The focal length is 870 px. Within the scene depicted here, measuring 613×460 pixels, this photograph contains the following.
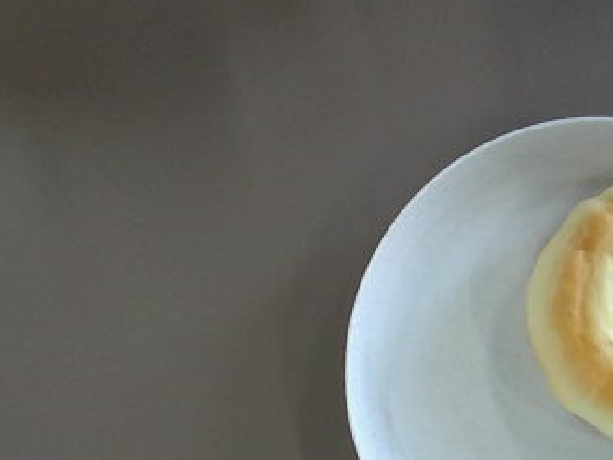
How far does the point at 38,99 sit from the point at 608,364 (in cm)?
25.9

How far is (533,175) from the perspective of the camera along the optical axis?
35.6 centimetres

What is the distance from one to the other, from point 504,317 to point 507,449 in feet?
0.176

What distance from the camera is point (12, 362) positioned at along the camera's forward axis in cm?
36.1

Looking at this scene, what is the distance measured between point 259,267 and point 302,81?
83 mm

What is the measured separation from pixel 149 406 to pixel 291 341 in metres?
0.063

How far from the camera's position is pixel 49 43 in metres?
0.388

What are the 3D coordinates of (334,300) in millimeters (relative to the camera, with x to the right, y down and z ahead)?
(12, 30, 360)

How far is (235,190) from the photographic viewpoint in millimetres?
371

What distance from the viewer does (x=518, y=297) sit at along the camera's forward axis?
0.353 meters

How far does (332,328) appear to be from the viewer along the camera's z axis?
0.357 m

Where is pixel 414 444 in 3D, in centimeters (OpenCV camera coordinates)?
(4.3, 8.6, 34.2)

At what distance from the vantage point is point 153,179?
0.374m

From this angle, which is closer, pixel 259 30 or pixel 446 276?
pixel 446 276

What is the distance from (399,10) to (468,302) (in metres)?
0.132

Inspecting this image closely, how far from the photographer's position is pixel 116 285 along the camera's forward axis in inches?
14.37

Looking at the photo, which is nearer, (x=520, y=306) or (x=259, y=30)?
(x=520, y=306)

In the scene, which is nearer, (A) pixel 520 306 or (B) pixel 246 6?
(A) pixel 520 306

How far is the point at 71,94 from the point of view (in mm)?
383

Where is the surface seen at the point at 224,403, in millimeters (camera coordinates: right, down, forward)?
(-33, 71, 353)

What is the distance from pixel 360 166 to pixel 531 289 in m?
0.090
